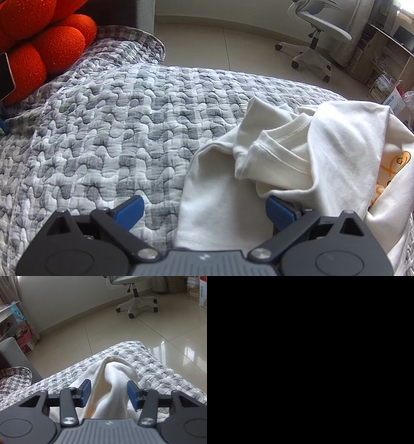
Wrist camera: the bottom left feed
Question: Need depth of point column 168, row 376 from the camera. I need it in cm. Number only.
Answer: 27.3

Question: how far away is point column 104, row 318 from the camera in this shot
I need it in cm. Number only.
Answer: 173.8

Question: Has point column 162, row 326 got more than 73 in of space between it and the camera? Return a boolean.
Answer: False

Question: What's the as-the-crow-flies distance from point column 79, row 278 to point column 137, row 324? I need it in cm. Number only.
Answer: 116.9

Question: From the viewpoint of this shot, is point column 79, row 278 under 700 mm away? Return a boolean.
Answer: False

